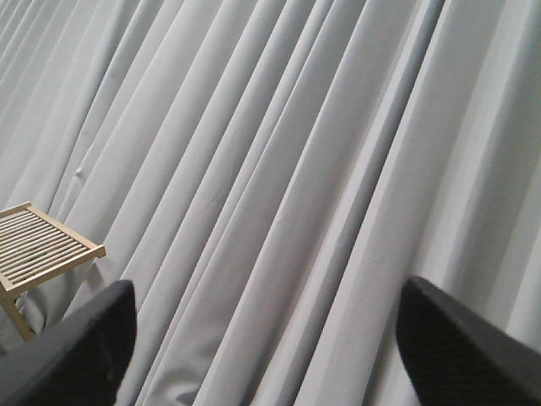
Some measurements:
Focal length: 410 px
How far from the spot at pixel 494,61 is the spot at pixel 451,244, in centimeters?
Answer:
29.6cm
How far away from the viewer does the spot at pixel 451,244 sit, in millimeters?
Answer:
589mm
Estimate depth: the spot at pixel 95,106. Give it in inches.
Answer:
47.5in
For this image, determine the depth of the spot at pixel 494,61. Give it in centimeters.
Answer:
64.5cm
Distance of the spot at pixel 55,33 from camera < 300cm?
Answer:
yes
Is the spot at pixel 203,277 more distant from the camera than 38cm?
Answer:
yes
